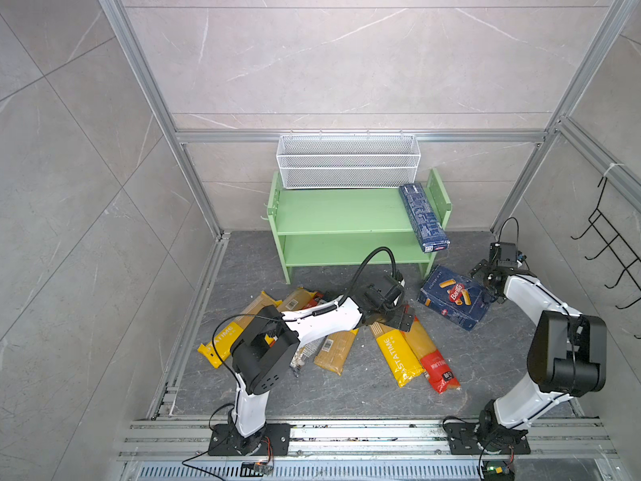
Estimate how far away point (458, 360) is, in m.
0.889
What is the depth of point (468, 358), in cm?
89.1
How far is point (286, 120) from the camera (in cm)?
90.3
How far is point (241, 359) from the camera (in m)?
0.499
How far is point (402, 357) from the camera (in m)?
0.867
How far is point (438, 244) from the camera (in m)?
0.774
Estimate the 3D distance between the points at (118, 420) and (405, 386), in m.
0.753
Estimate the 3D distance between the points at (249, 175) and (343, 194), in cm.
36.7
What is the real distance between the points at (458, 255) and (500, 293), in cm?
47.4
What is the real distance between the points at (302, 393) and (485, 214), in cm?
98.0
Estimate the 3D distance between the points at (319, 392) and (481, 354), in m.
0.506
